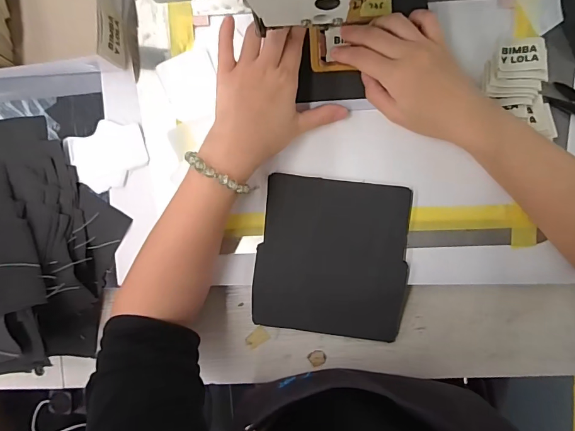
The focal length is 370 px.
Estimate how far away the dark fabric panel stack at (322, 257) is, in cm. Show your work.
Endpoints: (338, 180), (321, 334)
Actual span ~ 16.3 cm
Span in the image = sqrt((338 - 321)**2 + (334 - 180)**2) = 155 px
Distance from the camera = focal length * actual span / span in the image = 370 * 16.3 / 155 = 38.9 cm
